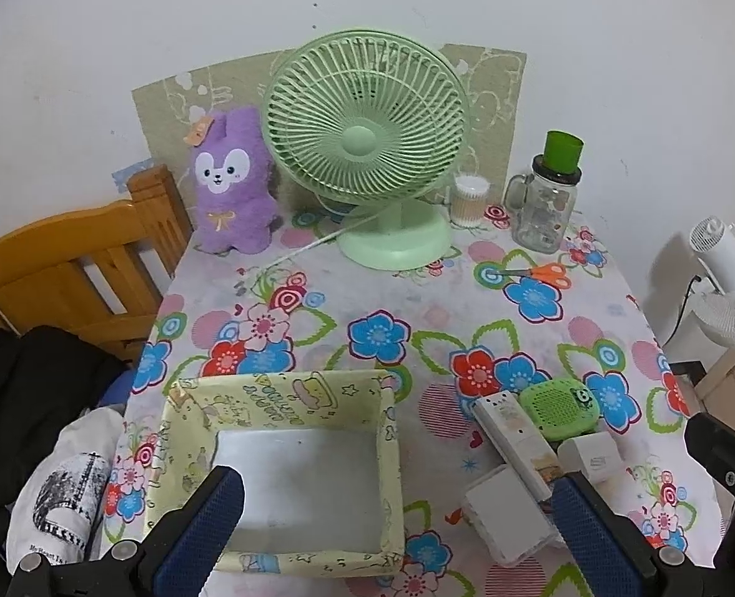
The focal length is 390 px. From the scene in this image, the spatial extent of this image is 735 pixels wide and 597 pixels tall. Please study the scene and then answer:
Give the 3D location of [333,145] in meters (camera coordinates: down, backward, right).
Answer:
(-0.156, -0.367, -0.036)

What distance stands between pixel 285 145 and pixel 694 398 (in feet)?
5.335

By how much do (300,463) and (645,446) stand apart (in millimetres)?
380

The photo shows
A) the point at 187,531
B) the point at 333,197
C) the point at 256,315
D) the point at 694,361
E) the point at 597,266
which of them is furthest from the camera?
the point at 694,361

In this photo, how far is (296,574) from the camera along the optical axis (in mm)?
206

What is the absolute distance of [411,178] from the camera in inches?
15.66

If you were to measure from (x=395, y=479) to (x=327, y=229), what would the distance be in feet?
1.474

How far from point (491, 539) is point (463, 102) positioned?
40.5 centimetres

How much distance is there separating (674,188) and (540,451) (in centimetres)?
68.6

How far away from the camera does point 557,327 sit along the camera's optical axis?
450 mm

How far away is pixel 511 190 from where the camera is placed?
1.771ft

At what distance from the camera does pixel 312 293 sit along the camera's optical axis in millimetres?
514

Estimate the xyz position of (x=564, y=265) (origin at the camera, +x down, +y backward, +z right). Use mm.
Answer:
(-59, -535, 300)

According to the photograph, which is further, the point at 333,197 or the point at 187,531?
the point at 333,197

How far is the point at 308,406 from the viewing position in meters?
0.329

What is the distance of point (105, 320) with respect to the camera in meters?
0.773

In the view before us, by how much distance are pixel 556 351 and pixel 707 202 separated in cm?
65.2

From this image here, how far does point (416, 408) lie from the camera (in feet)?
1.261

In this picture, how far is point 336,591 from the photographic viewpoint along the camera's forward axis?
25.9cm

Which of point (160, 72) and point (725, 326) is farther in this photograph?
point (725, 326)

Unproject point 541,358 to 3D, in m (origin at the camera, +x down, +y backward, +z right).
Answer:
(0.066, -0.418, 0.207)

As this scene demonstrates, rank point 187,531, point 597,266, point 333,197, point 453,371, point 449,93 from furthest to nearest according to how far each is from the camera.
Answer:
point 597,266, point 333,197, point 453,371, point 449,93, point 187,531

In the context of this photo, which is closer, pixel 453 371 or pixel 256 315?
pixel 453 371
